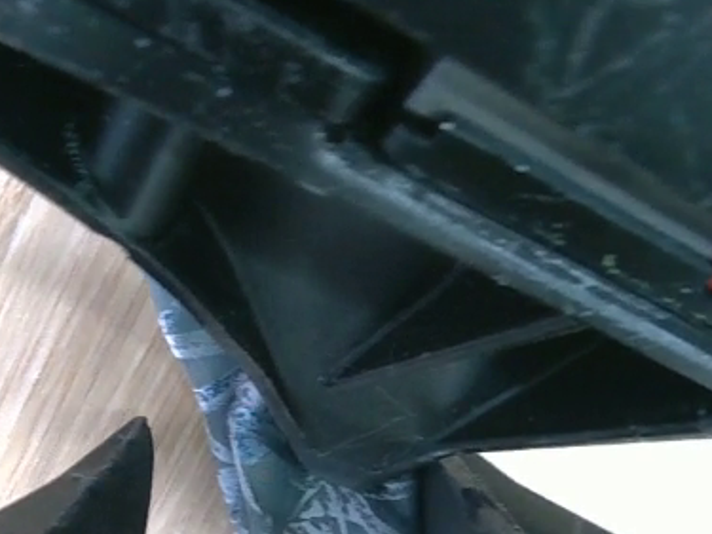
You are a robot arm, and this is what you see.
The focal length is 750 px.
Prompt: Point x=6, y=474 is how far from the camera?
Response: approx. 0.147 metres

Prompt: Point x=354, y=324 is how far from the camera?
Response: approx. 0.093 metres

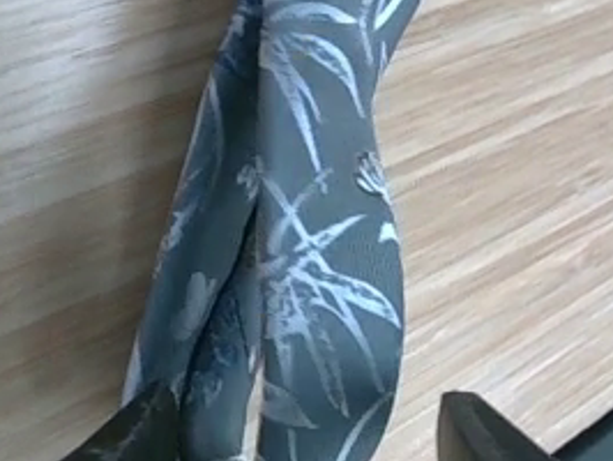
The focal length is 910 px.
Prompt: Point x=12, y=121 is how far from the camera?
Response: approx. 0.139 metres

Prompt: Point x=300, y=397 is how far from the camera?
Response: approx. 0.127 metres

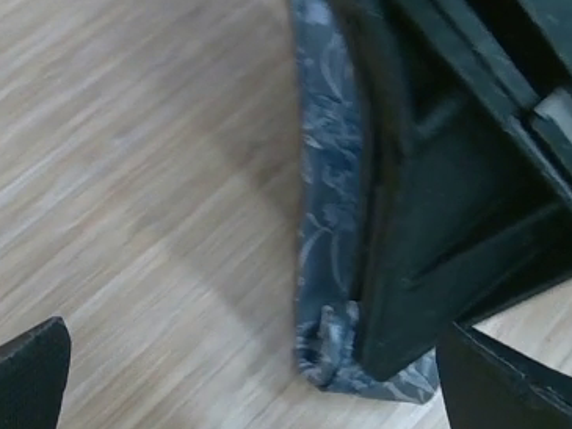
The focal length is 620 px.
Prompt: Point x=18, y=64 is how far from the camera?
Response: approx. 0.247 metres

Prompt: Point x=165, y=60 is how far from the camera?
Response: approx. 0.260 metres

